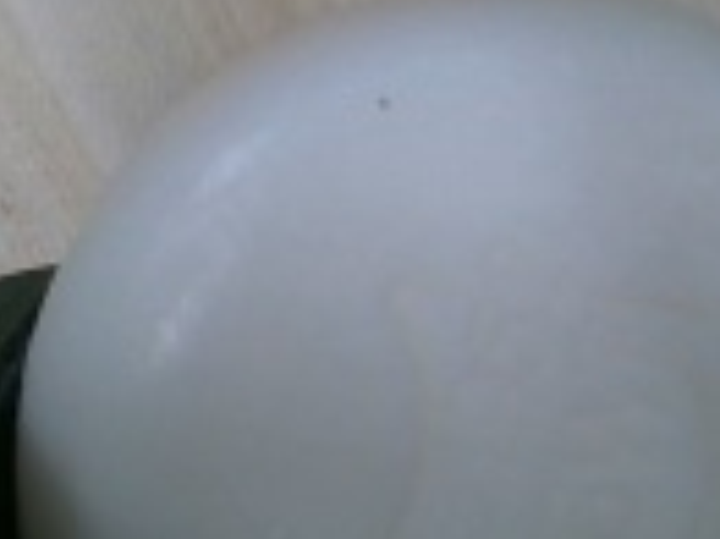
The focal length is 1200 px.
Prompt: What is the direct line distance between the spot at pixel x=678, y=140 and the spot at pixel x=480, y=288 in inches?
Response: Roughly 0.6 in

Prompt: Estimate the camera's range to the smooth white ball near x=508, y=250. Answer in inches.
Response: Roughly 2.6 in

Prompt: Tell me the distance between the smooth white ball near x=508, y=250 and the spot at pixel x=85, y=283. Answer in inches.
Response: Roughly 1.0 in

Prompt: Distance from the spot at pixel x=134, y=272 to the spot at pixel x=612, y=420 in inches?
Response: Roughly 1.1 in

Prompt: Work out how far the spot at pixel x=480, y=288 is from the camera's viewpoint. Answer in inches.
Response: Roughly 2.6 in

Prompt: Work out how far the spot at pixel x=678, y=140 is from the camera's viewpoint. Answer in inches.
Response: Roughly 2.7 in

